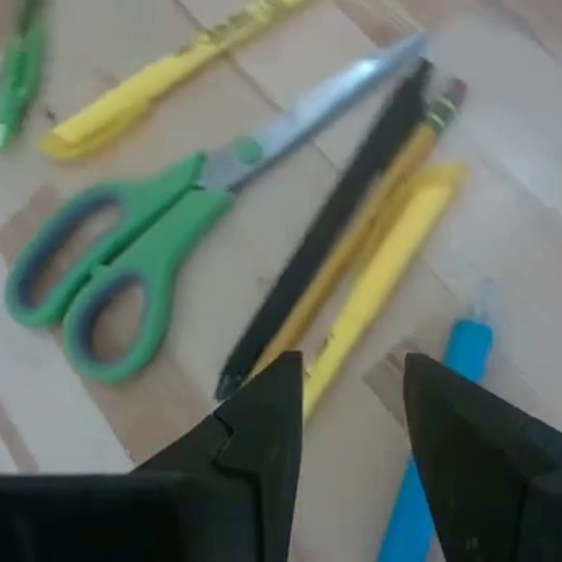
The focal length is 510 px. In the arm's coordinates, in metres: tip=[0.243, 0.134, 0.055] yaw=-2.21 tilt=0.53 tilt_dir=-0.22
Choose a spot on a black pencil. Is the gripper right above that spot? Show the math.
Black pencil: pixel (328, 219)
Where the gripper would land: (384, 361)
Offset right in the image ≈ -0.019 m
Offset up in the image ≈ 0.052 m
Image right, in the arm's axes = (cos(yaw), sin(yaw)) = (cos(-2.21), sin(-2.21)) = (-0.597, -0.803)
Image up, in the arm's axes = (-sin(yaw), cos(yaw)) = (0.803, -0.597)
Move = offset right * image right + offset up * image up = -0.019 * (-0.597, -0.803) + 0.052 * (0.803, -0.597) = (0.053, -0.016) m
Target = tip + move = (0.243, 0.134) + (0.053, -0.016) = (0.296, 0.118) m
Distance to move = sqrt(0.053^2 + (-0.016)^2) = 0.055 m
Lined up (within 0.02 m)? 0.055 >= 0.02, so no
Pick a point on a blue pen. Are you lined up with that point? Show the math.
Blue pen: pixel (409, 522)
Where the gripper would land: (384, 361)
Offset right in the image ≈ 0.008 m
Offset up in the image ≈ -0.051 m
Image right, in the arm's axes = (cos(yaw), sin(yaw)) = (cos(-2.21), sin(-2.21)) = (-0.597, -0.803)
Image up, in the arm's axes = (-sin(yaw), cos(yaw)) = (0.803, -0.597)
Move = offset right * image right + offset up * image up = 0.008 * (-0.597, -0.803) + (-0.051) * (0.803, -0.597) = (-0.046, 0.024) m
Target = tip + move = (0.243, 0.134) + (-0.046, 0.024) = (0.197, 0.158) m
Distance to move = sqrt((-0.046)^2 + 0.024^2) = 0.052 m
Lined up (within 0.02 m)? 0.052 >= 0.02, so no
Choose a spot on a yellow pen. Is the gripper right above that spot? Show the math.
Yellow pen: pixel (375, 281)
Where the gripper would land: (384, 361)
Offset right in the image ≈ -0.002 m
Offset up in the image ≈ 0.027 m
Image right, in the arm's axes = (cos(yaw), sin(yaw)) = (cos(-2.21), sin(-2.21)) = (-0.597, -0.803)
Image up, in the arm's axes = (-sin(yaw), cos(yaw)) = (0.803, -0.597)
Move = offset right * image right + offset up * image up = -0.002 * (-0.597, -0.803) + 0.027 * (0.803, -0.597) = (0.023, -0.015) m
Target = tip + move = (0.243, 0.134) + (0.023, -0.015) = (0.266, 0.119) m
Distance to move = sqrt(0.023^2 + (-0.015)^2) = 0.027 m
Lined up (within 0.02 m)? 0.027 >= 0.02, so no
